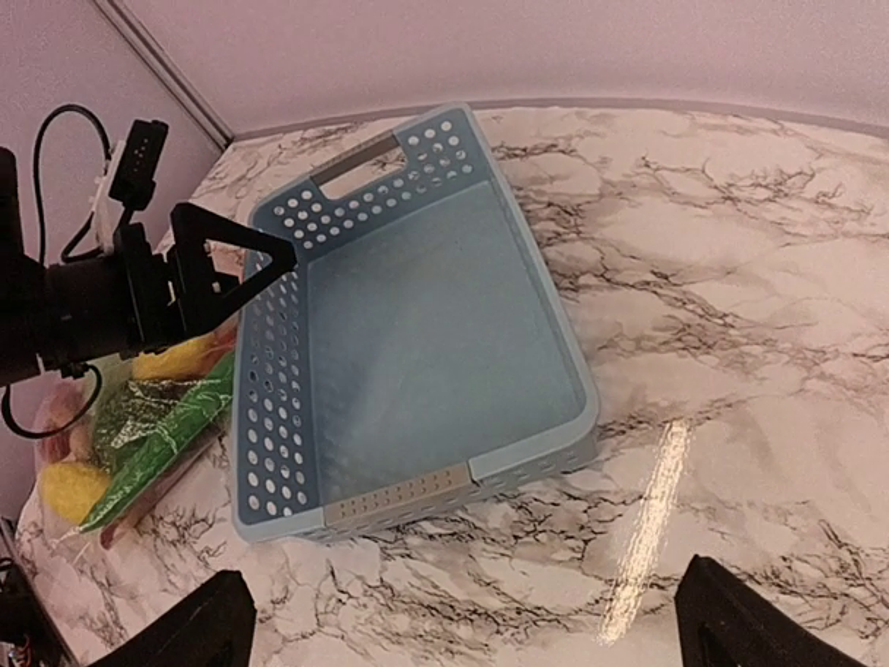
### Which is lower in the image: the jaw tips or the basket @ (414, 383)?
the jaw tips

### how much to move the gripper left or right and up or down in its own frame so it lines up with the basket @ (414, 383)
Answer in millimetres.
left 32, down 95

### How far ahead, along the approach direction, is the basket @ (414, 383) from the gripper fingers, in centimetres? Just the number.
24.8

